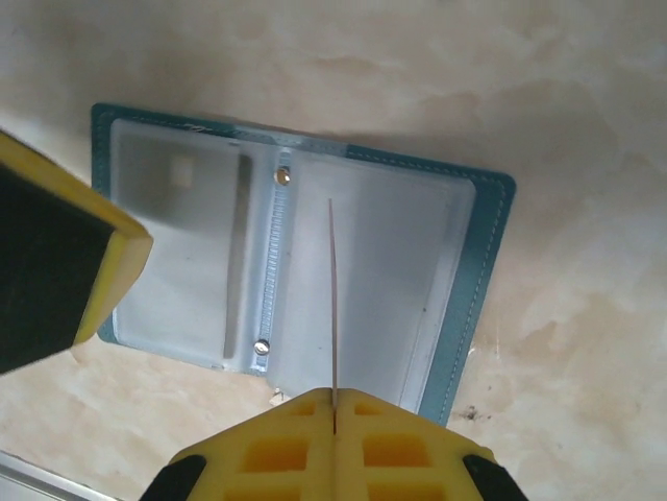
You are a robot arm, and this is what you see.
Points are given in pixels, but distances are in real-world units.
What distance separates the point at (552, 198) from the point at (355, 440)? About 11.6 centimetres apart.
How far from the point at (26, 125) is the point at (152, 162)? About 6.0 centimetres, straight-line.
In this picture, how far from the camera is the point at (391, 306)? Close to 16.4 centimetres.
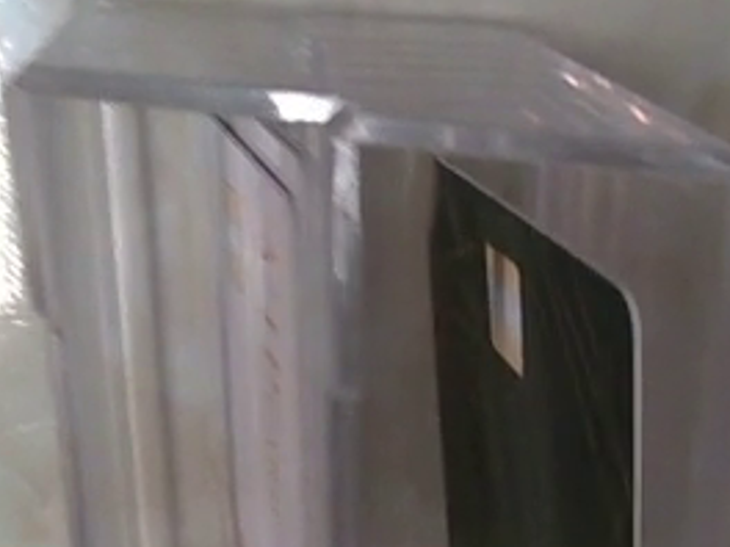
What distance separates the point at (250, 1) from the point at (170, 341)? About 5.0 centimetres apart.
How far from the point at (435, 517) is the point at (698, 421)? About 4.2 centimetres, straight-line.
In this picture, how far from the camera is the point at (698, 421)? Close to 14.8 centimetres.
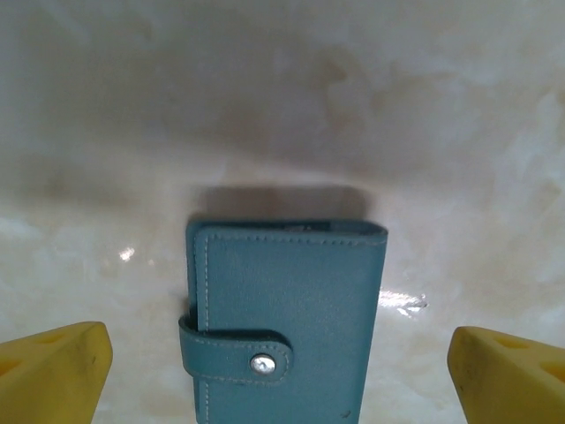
What distance separates the point at (514, 399) from the point at (207, 280)? About 9.4 centimetres apart.
How far from the point at (235, 398) is the point at (96, 298)? About 7.3 centimetres, straight-line.
In this picture, how far from the camera is the point at (96, 298)? Close to 14.5 centimetres.
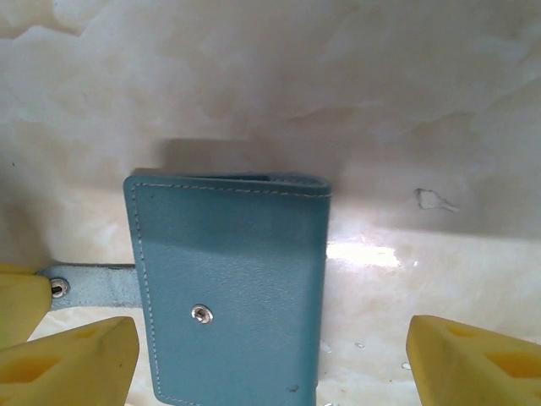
What distance separates the point at (92, 35) from the point at (342, 210)? About 10.8 centimetres apart.
How far from the point at (182, 97) is the point at (465, 164)? About 10.0 centimetres, straight-line.
In this picture, how far from the camera is the point at (199, 348)? Close to 13.7 centimetres.
